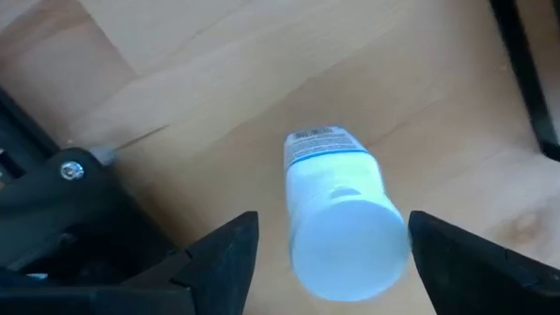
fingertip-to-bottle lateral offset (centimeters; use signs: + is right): 0.4
